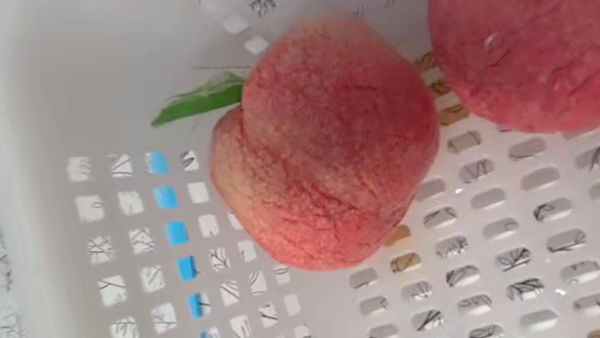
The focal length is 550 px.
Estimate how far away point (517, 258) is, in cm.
18.3
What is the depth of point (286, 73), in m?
0.146
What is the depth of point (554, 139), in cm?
17.6
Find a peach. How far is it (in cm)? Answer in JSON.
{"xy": [329, 144], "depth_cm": 14.2}
